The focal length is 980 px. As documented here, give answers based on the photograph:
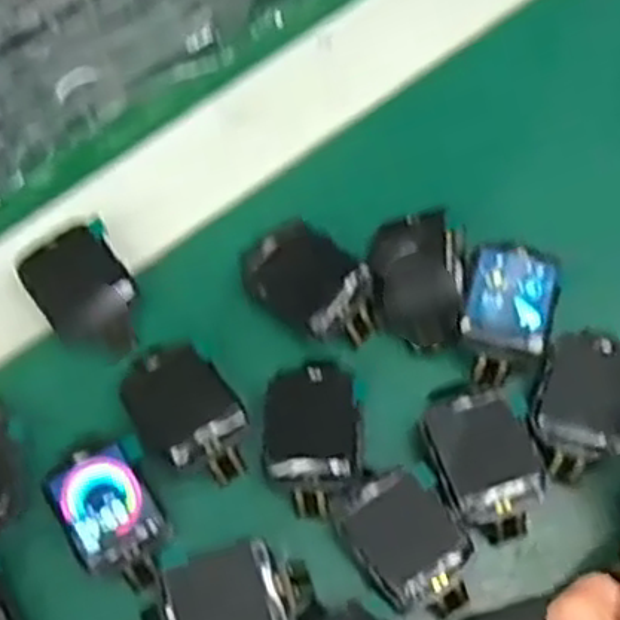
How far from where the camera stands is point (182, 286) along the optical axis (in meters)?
0.353

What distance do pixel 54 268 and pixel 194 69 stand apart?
0.104 m

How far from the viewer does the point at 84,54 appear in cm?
37.0

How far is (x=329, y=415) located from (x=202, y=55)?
0.159m

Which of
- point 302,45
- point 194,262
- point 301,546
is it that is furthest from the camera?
point 302,45

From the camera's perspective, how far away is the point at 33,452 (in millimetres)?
327

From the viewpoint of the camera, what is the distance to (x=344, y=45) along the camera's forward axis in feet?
1.298

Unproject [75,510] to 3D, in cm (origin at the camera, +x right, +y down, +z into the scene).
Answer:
(-7.5, 6.4, 30.7)

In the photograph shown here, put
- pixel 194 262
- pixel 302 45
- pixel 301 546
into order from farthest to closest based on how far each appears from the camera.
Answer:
1. pixel 302 45
2. pixel 194 262
3. pixel 301 546

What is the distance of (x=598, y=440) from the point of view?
32.1 cm

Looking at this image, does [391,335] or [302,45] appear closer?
[391,335]

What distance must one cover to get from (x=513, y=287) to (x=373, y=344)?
0.167ft

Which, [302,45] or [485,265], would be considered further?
[302,45]

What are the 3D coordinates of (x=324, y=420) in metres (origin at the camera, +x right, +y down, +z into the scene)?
(0.005, 0.036, 0.322)

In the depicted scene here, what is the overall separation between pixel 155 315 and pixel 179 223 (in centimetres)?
3.9

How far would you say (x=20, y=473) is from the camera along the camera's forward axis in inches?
12.60

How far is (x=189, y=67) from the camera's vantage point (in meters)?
0.396

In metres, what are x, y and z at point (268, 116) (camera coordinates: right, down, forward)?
(-0.016, -0.074, 0.384)

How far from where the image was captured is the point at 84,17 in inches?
14.39

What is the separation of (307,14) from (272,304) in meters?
0.140

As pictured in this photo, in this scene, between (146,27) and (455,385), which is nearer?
(455,385)

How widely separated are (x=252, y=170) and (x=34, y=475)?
0.457ft

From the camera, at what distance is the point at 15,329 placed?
0.340 meters
